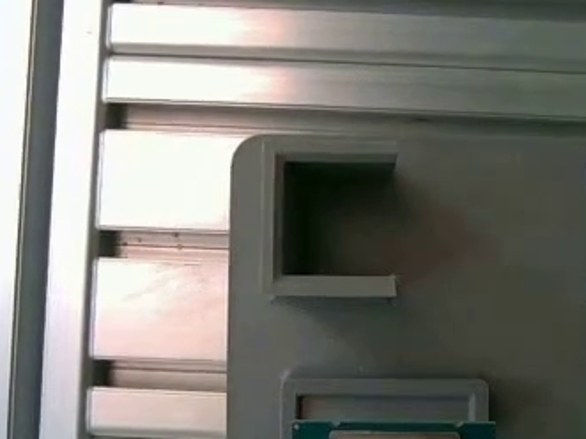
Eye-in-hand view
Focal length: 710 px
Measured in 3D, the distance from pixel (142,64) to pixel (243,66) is 3.2 centimeters.
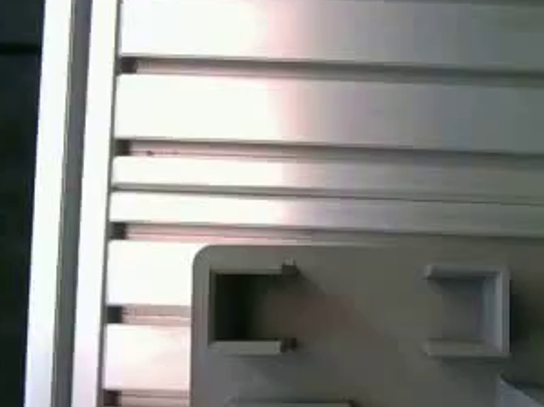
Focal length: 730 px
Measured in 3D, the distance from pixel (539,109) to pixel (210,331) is 18.4 centimeters.
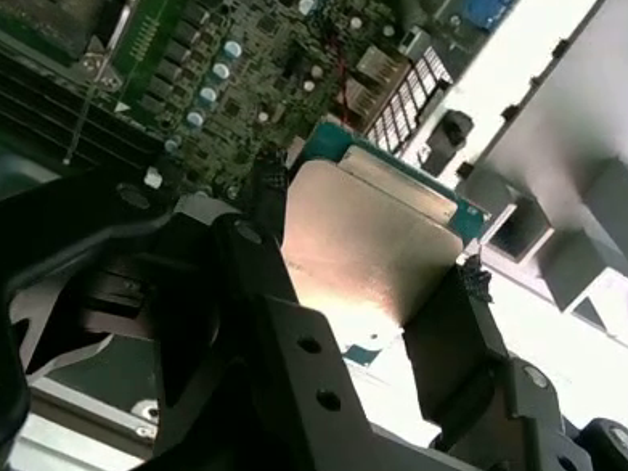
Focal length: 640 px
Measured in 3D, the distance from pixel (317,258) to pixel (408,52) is 17.7 centimeters.
